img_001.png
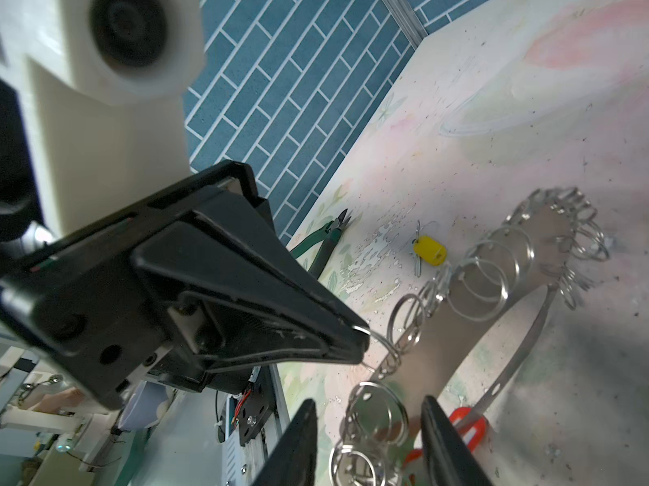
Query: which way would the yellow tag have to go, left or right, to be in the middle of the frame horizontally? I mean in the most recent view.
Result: left
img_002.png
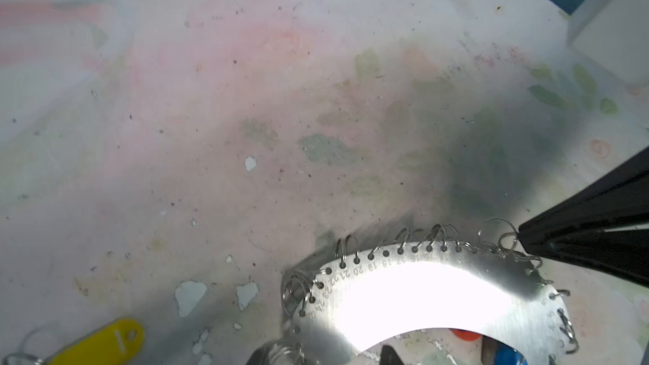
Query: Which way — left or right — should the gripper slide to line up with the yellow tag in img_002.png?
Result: left
